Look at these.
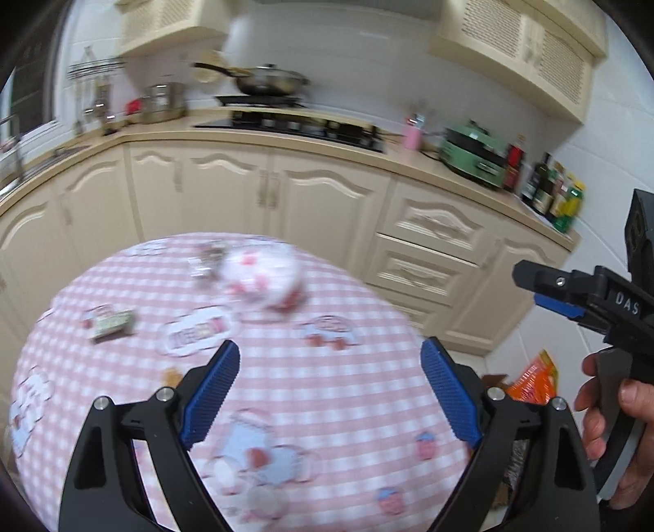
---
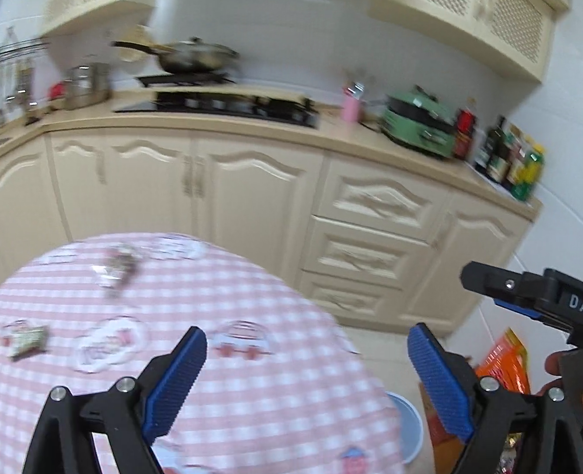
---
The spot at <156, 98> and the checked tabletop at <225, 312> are 1.063 m apart.
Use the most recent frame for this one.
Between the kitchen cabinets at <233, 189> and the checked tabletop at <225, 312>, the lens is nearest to the checked tabletop.
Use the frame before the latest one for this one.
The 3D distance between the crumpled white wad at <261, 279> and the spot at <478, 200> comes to 0.736 m.
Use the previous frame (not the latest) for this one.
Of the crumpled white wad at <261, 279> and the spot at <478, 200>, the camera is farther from the spot at <478, 200>.
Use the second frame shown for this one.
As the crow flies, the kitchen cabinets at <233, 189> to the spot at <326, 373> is 0.692 m.
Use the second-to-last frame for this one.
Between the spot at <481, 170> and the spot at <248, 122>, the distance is 0.910 m.
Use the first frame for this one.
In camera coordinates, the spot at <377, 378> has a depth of 0.243 m.
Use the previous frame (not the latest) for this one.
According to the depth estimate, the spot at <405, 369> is 0.255 m from the camera.
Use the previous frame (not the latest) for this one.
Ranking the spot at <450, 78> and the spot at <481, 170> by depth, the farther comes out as the spot at <450, 78>.
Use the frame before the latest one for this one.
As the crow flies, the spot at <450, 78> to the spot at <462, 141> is 0.488 m.
